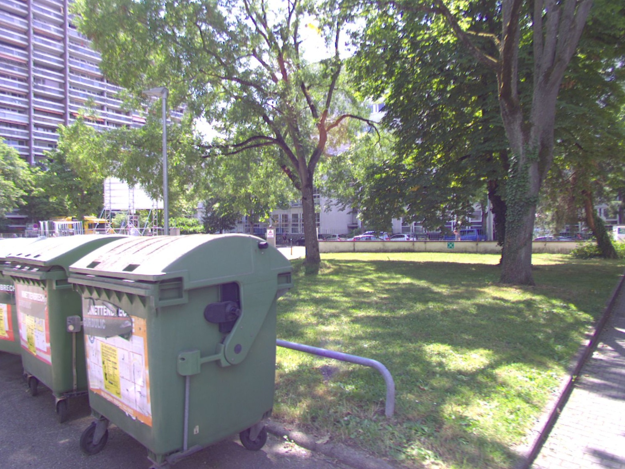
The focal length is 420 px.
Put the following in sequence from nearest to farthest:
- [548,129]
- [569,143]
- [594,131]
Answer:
1. [548,129]
2. [569,143]
3. [594,131]

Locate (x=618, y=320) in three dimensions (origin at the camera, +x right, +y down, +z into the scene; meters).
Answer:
(5.08, 1.39, 7.37)

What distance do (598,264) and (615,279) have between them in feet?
23.4

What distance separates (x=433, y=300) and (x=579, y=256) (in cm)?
1827

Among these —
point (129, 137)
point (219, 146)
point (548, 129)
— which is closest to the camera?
point (548, 129)

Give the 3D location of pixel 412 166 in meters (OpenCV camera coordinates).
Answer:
(4.74, -3.15, 20.35)

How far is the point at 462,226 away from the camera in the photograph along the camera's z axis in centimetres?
1588

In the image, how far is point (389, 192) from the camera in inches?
692

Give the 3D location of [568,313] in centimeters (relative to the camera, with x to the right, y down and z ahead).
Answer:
(402, 120, 691)

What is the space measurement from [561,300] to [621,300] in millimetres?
2510

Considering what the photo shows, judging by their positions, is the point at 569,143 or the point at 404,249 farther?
the point at 404,249

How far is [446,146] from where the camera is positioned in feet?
52.8

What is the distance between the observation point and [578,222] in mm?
20391

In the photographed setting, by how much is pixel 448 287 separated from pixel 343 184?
13.3m

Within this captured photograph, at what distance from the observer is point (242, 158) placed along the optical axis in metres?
17.0

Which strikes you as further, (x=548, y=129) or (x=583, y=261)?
(x=583, y=261)

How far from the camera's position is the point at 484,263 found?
18.2 m

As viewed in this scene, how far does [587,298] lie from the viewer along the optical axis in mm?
8255

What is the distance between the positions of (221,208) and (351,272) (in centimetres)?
3936

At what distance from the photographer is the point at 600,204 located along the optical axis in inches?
868

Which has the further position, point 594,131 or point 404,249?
point 404,249

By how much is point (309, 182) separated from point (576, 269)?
31.7 feet

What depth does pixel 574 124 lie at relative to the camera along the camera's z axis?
484 inches
